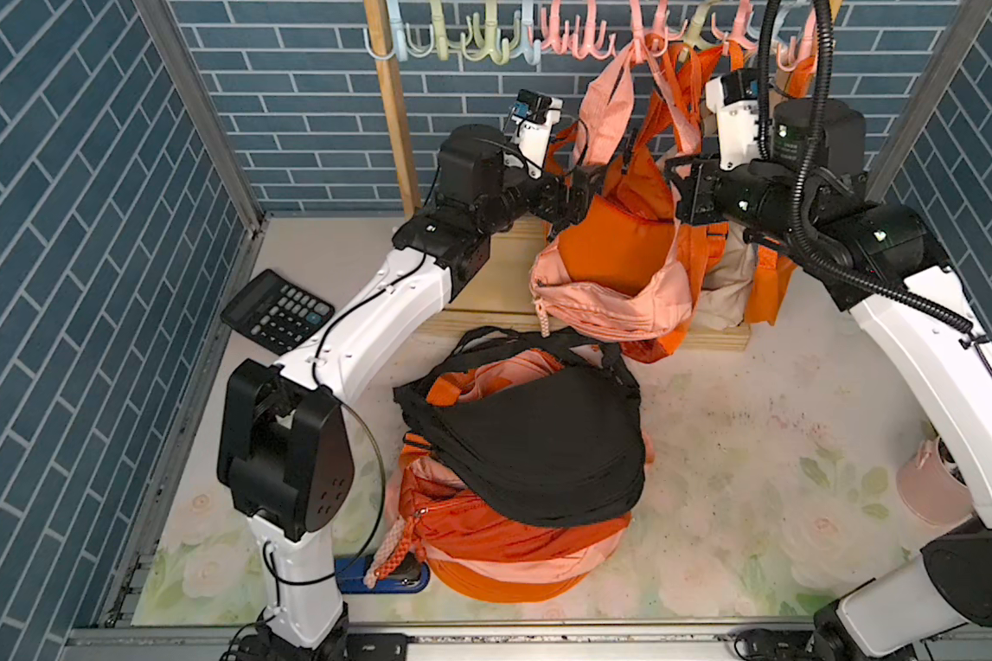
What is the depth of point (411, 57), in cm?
77.4
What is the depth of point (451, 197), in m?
0.648
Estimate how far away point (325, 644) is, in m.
0.647
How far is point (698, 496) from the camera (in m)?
0.891
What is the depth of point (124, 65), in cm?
88.6
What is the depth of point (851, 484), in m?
0.910
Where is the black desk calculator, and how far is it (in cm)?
(270, 311), 105.7 cm
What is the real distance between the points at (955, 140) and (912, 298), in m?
0.728
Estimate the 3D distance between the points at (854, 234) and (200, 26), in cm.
95.9
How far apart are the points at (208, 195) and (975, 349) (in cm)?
112.7
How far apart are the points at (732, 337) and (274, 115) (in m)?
0.849
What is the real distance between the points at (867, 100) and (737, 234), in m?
0.375
